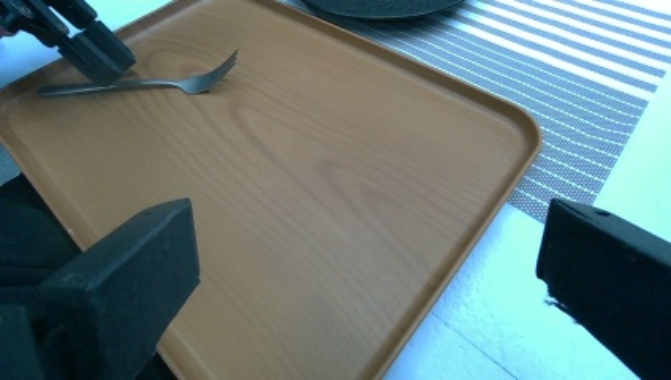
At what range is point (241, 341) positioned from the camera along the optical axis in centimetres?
17.7

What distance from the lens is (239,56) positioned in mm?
318

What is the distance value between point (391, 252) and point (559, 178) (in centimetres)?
12.7

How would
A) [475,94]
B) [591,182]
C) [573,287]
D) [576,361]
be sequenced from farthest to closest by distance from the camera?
[475,94], [591,182], [576,361], [573,287]

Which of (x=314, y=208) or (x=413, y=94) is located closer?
(x=314, y=208)

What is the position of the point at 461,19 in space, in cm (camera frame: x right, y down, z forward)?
(12.2, -16.4, 33.0)

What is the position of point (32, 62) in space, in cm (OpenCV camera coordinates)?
(-29.8, -12.5, 33.7)

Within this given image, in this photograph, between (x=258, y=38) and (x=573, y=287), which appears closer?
(x=573, y=287)

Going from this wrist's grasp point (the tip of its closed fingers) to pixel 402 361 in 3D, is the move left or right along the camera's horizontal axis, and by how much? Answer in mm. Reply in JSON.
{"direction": "right", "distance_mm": 25}

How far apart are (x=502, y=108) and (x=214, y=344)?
0.24 metres

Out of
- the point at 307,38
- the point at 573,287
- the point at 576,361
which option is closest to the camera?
the point at 573,287

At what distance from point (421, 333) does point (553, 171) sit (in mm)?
143

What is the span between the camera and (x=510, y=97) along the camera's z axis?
0.886 feet

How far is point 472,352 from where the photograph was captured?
17.2cm

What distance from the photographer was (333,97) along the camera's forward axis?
278mm

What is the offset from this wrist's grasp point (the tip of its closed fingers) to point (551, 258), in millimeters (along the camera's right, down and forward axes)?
(47, 11, -25)

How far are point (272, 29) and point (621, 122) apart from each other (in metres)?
0.30

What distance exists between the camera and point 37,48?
35.0 cm

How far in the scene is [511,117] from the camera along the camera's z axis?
0.25 m

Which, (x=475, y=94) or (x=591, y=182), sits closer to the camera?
(x=591, y=182)

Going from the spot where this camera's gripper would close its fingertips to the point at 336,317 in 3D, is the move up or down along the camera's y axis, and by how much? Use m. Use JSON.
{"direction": "down", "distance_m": 0.061}

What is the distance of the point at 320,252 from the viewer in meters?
0.20

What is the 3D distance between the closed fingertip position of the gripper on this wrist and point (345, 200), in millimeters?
111

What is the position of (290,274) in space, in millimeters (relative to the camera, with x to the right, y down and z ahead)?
(-25, 49, 196)

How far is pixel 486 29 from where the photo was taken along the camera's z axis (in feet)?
1.05

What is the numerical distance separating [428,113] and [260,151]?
5.08 inches

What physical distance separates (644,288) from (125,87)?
0.36 metres
